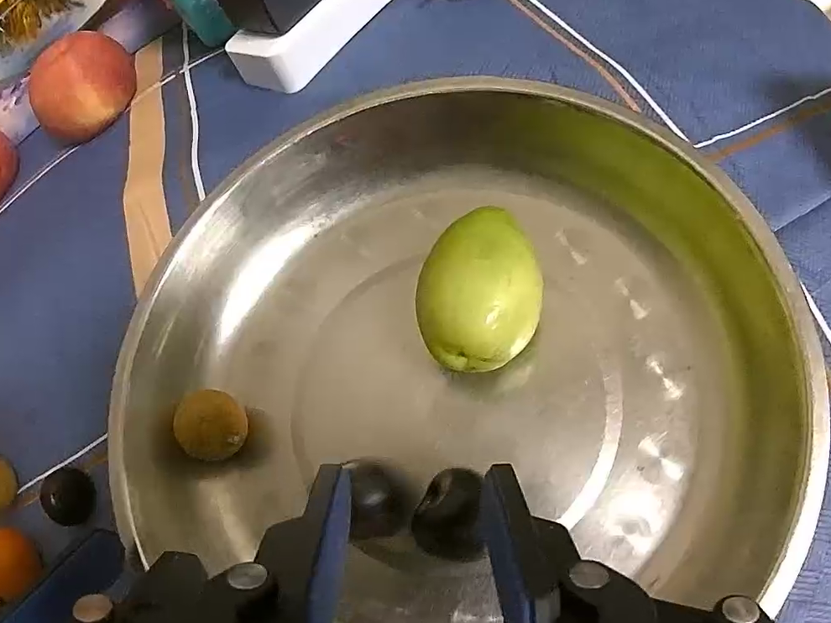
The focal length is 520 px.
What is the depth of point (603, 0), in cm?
22.7
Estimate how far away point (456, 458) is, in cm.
16.7
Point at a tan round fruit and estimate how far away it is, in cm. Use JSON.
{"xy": [211, 424], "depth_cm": 16.7}
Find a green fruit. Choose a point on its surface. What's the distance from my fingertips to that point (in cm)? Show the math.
Where the fingertips would meet: at (415, 488), depth ≈ 12.9 cm
Green fruit: at (481, 288), depth ≈ 14.5 cm
Forward = object depth - fingertip depth = 14.5 - 12.9 = 1.6 cm
Right of the fingertips ≈ 1.9 cm
Down from the fingertips ≈ -5.3 cm
Straight-line distance = √(forward² + right² + down²) = √(1.6² + 1.9² + (-5.3)²) = 5.9 cm
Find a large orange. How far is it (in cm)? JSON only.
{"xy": [5, 568], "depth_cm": 16.1}
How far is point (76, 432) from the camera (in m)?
0.203
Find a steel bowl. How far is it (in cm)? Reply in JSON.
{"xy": [663, 409], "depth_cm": 15.5}
